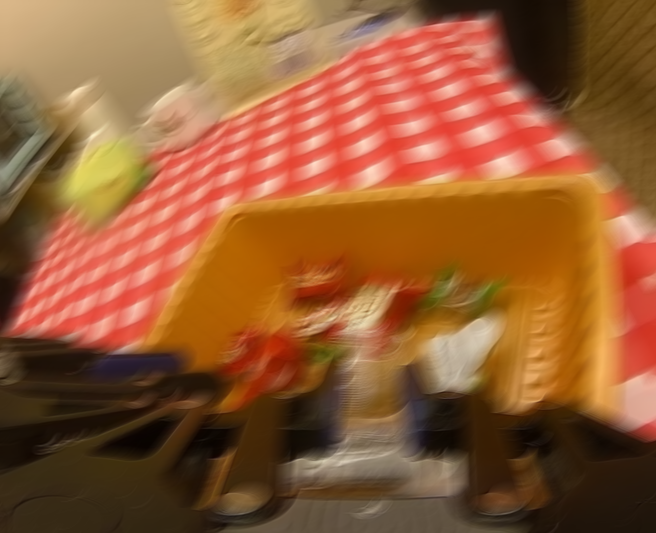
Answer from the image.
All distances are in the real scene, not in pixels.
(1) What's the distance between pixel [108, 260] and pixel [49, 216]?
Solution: In the real scene, pixel [108, 260] and pixel [49, 216] are separated by 94.8cm, point to point.
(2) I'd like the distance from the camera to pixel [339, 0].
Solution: Pixel [339, 0] is at a depth of 115.6cm.
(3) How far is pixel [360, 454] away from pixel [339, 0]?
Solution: The estimated distance from pixel [339, 0] to pixel [360, 454] is 129.5cm.
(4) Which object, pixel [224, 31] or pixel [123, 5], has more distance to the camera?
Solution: From the camera's viewpoint, the farther of pixel [224, 31] and pixel [123, 5] is pixel [123, 5].
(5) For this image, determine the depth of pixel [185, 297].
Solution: The image puts pixel [185, 297] at a depth of 30.1cm.
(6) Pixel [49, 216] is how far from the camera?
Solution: In this image, the depth of pixel [49, 216] is roughly 124.2cm.
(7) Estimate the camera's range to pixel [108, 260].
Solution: Pixel [108, 260] sits 54.4cm from the camera.
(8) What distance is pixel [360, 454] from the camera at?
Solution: Judging by eye, pixel [360, 454] is 21.1cm from the camera.
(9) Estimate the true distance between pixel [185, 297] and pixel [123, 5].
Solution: distance from pixel [185, 297] to pixel [123, 5] is roughly 127.9cm
